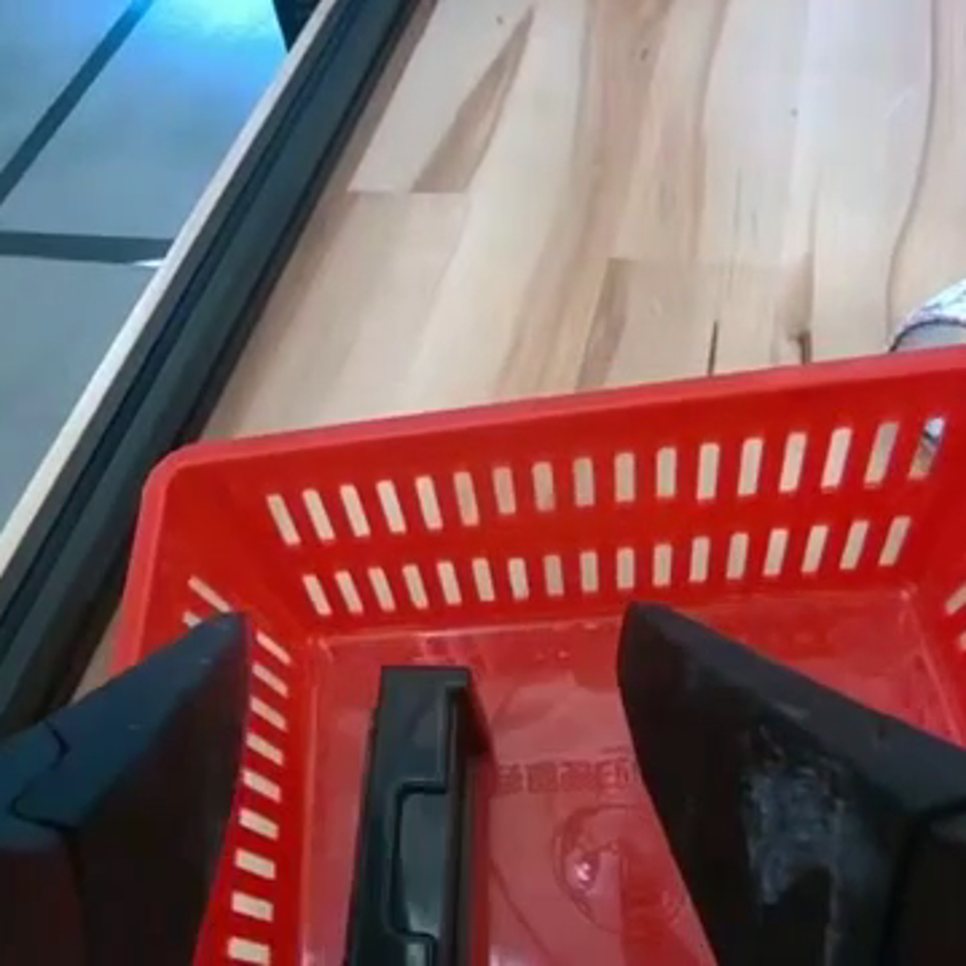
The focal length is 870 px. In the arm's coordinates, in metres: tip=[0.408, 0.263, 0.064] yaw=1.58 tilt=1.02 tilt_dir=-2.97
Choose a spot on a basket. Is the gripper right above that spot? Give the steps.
Basket: pixel (916, 513)
Spot straight below the gripper: (517, 808)
Gap right in the image ≈ 0.077 m
Gap up in the image ≈ 0.037 m
Image right, in the arm's axes = (cos(yaw), sin(yaw)) = (cos(1.58), sin(1.58)) = (-0.009, 1.000)
Image up, in the arm's axes = (-sin(yaw), cos(yaw)) = (-1.000, -0.009)
Move = gap right × image right + gap up × image up = 0.077 × (-0.009, 1.000) + 0.037 × (-1.000, -0.009) = (-0.038, 0.077) m
New position = tip + move = (0.408, 0.263) + (-0.038, 0.077) = (0.370, 0.340) m
Distance to move = √((-0.038)² + 0.077²) = 0.086 m
Lined up (within 0.02 m)? 0.086 ≥ 0.02, so no
